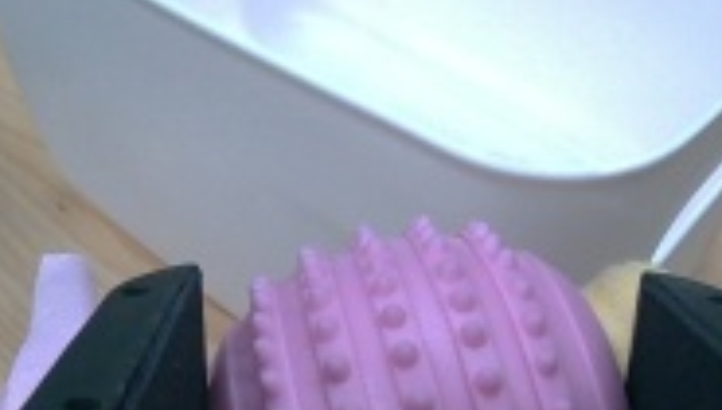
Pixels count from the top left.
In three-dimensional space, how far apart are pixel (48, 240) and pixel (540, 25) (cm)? 22.2 centimetres
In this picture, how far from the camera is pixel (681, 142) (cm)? 16.6 centimetres
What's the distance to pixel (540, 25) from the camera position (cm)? 36.3 centimetres
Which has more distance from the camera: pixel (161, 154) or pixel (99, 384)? pixel (161, 154)
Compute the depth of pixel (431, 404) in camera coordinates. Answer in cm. 8.9 centimetres
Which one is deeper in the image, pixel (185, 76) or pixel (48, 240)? pixel (48, 240)
